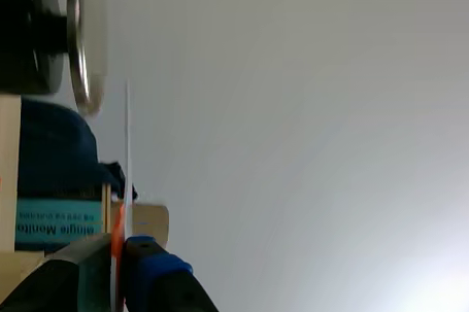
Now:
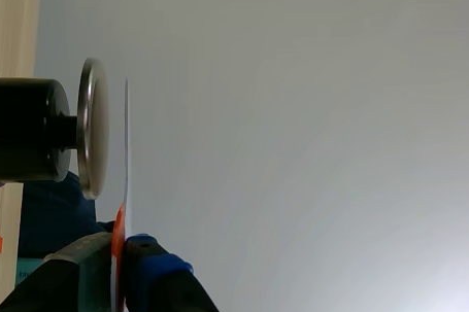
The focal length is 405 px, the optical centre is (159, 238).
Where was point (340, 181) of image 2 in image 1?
[352, 123]
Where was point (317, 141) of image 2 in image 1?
[331, 79]
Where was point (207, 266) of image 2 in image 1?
[211, 209]
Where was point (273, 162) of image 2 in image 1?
[283, 101]
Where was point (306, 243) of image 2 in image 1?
[313, 188]
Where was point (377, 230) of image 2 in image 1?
[387, 175]
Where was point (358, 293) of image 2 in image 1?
[362, 240]
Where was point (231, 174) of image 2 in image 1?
[238, 114]
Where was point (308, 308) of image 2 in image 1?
[311, 253]
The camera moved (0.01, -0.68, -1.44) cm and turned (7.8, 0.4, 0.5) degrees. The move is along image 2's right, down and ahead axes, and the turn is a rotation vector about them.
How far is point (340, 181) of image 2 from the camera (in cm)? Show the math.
In image 1: (352, 123)
Lens distortion: small
With the camera's turn undone = (352, 123) rotated by (-7.8, -0.4, -0.5) degrees = (342, 179)
Disparity in x = 342 − 340 = 2 px, too small to triangulate
Depth ≈ 109.0 cm
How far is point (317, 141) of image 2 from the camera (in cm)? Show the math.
In image 1: (331, 79)
Lens distortion: small
With the camera's turn undone = (331, 79) rotated by (-7.8, -0.4, -0.5) degrees = (319, 139)
Disparity in x = 319 − 317 = 2 px, too small to triangulate
Depth ≈ 103.5 cm
